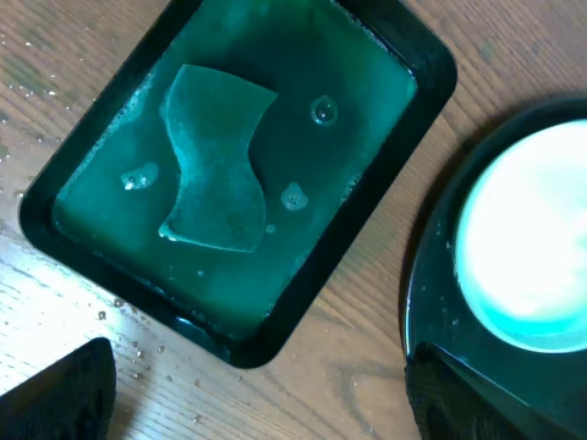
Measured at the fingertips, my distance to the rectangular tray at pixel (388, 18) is 284 millimetres.
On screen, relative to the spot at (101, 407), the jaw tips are higher.
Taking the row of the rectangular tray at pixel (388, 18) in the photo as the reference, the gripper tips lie below it.
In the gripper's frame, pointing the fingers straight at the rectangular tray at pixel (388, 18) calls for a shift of 94 millimetres to the right and 78 millimetres up.
